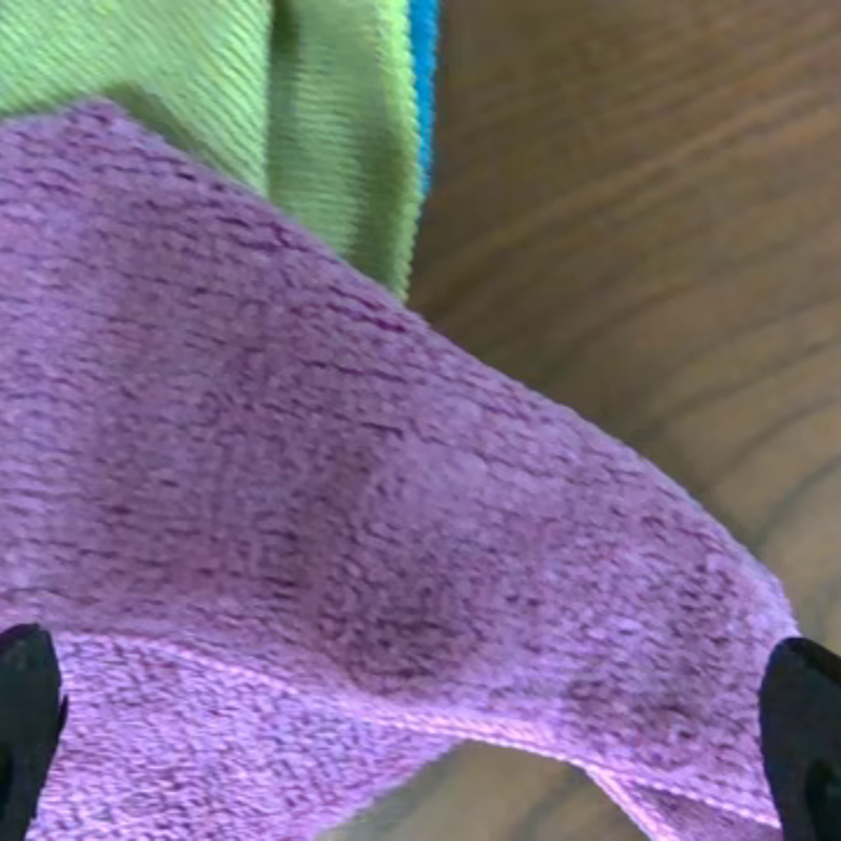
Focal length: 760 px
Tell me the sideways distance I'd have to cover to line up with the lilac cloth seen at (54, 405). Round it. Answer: 2 inches left
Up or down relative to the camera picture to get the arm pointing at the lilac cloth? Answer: up
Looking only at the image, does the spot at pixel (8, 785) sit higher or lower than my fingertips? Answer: lower
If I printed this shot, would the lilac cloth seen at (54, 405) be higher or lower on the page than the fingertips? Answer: higher
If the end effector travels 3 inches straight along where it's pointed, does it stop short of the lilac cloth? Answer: no
